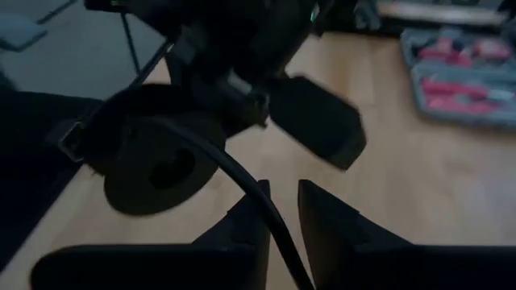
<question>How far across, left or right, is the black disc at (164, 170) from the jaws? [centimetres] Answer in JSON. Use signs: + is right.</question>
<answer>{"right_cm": -6.0}</answer>
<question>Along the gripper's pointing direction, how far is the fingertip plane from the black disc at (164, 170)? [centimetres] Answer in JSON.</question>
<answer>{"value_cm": 2.5}</answer>
